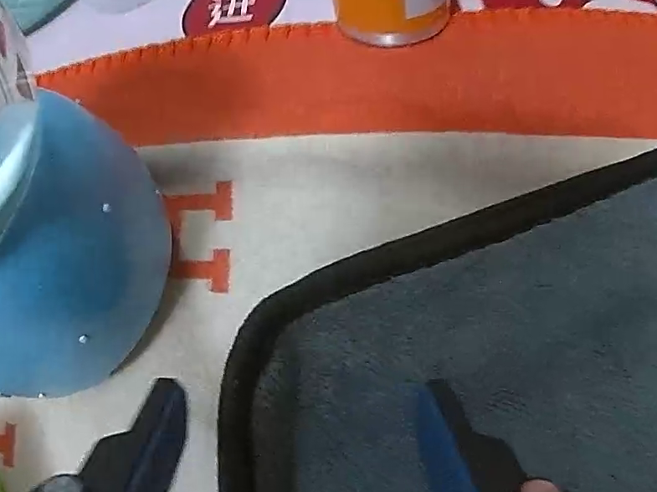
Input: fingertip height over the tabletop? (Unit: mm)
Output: 21mm
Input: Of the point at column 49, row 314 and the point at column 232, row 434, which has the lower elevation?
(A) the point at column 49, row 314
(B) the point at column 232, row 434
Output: B
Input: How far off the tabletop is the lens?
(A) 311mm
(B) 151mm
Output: B
